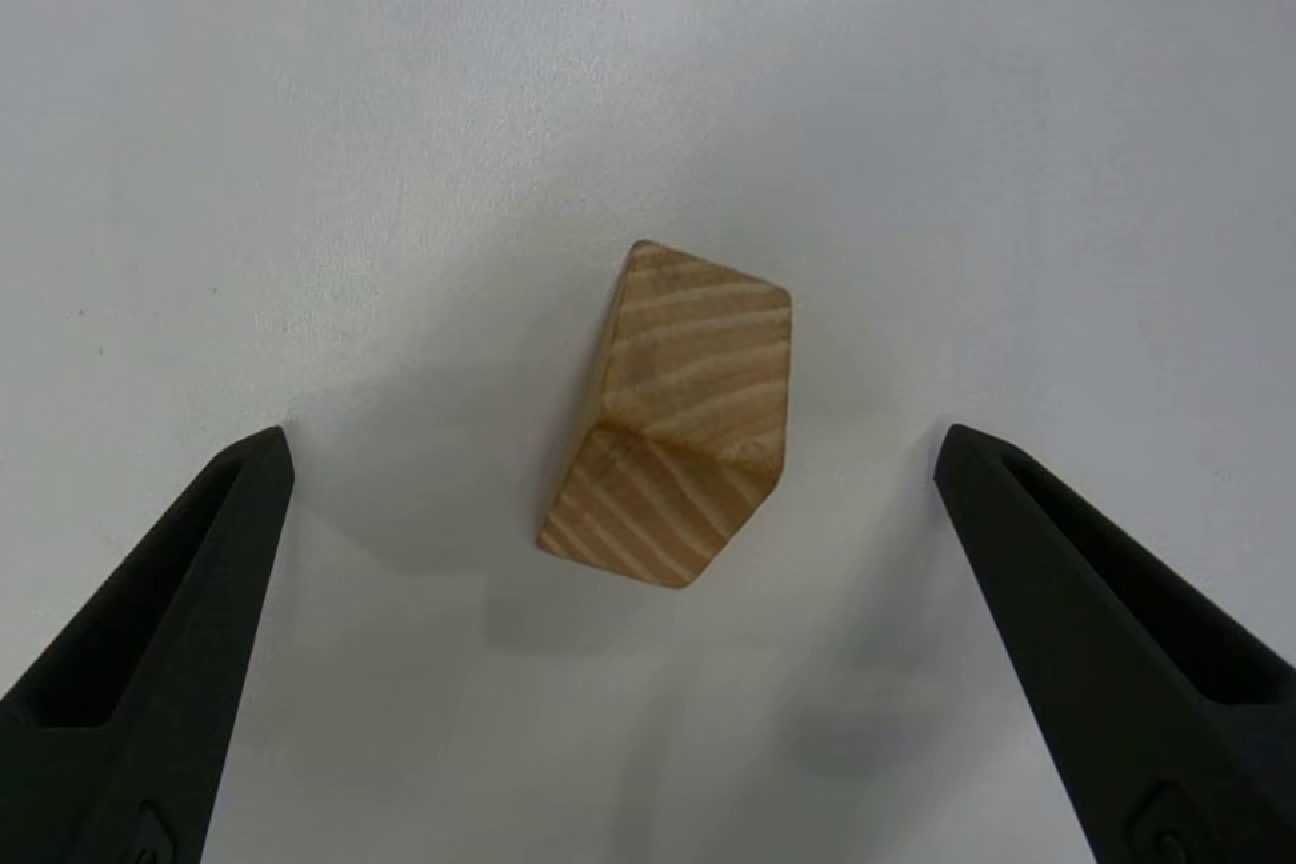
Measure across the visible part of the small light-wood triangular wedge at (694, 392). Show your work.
True span ≈ 4.8 cm
Endpoints: (635, 579), (734, 270)
Apparent span = √((734 − 635)² + (579 − 270)²) = 324 px
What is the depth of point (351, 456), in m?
0.129
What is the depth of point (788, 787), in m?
0.143
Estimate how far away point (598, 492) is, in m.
0.118
